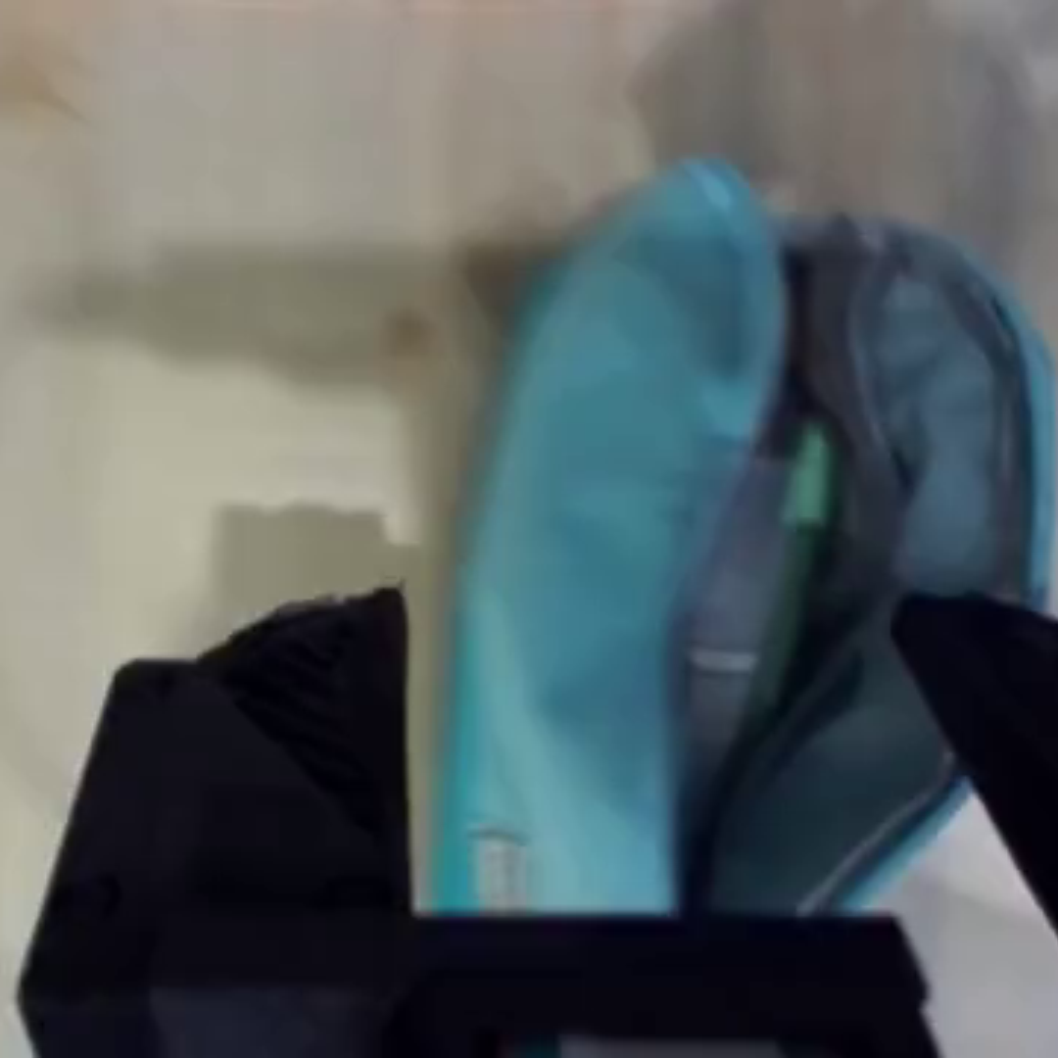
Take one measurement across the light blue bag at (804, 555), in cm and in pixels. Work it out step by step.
True size ≈ 12.5 cm
Edge pixels: (470, 526), (1043, 577)
Size in the image = sqrt((1043 - 470)^2 + (577 - 526)^2) = 575 px
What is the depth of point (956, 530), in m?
0.236
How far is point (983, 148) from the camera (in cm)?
29.1
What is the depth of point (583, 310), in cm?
24.0
